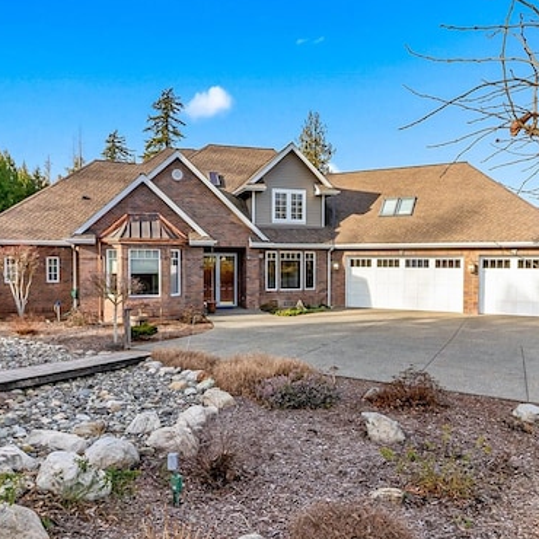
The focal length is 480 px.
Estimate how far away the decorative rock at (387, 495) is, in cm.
419.1
